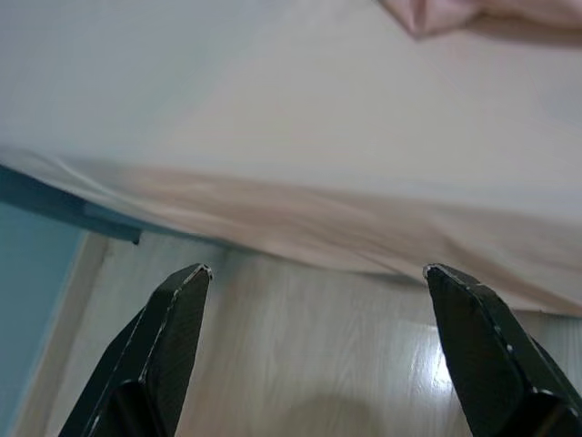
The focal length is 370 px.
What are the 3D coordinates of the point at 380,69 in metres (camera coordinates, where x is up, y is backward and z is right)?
(0.118, -0.292, 0.069)

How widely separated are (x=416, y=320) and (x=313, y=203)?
1.502 feet

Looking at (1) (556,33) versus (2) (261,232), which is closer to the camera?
(1) (556,33)

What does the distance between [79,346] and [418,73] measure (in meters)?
0.871

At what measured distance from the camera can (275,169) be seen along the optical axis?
29.6 cm

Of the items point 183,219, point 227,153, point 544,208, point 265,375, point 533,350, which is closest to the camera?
point 533,350

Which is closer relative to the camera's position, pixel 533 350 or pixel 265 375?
pixel 533 350

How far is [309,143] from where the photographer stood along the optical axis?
0.957ft

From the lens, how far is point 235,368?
2.303 ft

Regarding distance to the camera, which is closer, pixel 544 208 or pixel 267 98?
pixel 544 208

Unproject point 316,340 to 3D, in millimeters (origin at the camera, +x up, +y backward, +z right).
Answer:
(-225, -684, 43)

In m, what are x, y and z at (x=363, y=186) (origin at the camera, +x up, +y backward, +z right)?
(0.024, -0.272, 0.051)

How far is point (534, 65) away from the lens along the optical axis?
0.829ft

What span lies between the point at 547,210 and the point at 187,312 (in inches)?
9.15

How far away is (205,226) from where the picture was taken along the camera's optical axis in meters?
0.406

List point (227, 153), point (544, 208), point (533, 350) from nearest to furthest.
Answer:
point (533, 350), point (544, 208), point (227, 153)

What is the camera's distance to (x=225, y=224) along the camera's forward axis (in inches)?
15.07

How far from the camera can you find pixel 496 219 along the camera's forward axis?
0.242 metres

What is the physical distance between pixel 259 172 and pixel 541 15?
21.9 cm

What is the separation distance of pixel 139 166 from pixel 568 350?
2.227 feet

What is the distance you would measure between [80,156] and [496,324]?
40.1 cm

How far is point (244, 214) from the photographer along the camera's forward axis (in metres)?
0.344

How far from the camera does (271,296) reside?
2.388 feet
